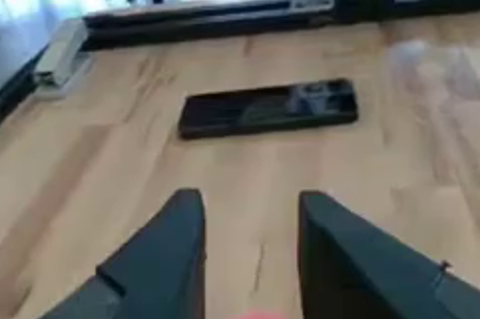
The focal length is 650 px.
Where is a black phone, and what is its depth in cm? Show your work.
Location: (299, 106)
Endpoints: (180, 119), (354, 100)
Size in the image = √((354 - 180)² + (119 - 100)²) = 175 px
Real size ≈ 14.8 cm
Depth = focal length · real size / size in the image = 650 · 14.8 / 175 = 55.0 cm
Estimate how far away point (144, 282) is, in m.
0.072
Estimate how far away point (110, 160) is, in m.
0.528
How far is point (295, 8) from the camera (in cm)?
74.2
